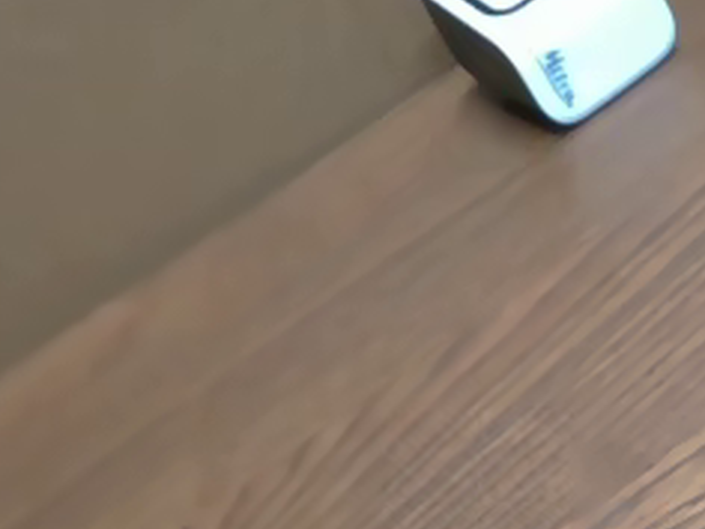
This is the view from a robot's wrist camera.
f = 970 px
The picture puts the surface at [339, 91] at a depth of 25.2 in.
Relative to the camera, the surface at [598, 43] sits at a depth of 19.1 in.
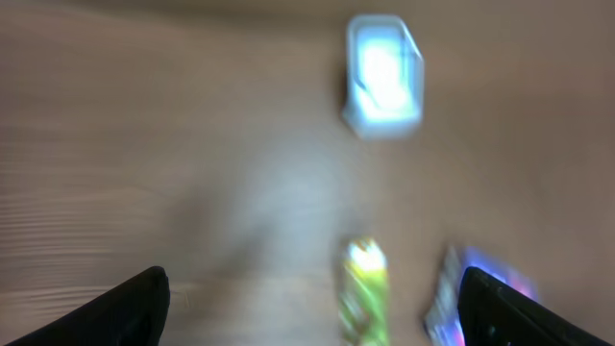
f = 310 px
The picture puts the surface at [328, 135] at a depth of 18.3 in.
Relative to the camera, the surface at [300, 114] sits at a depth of 18.2 in.
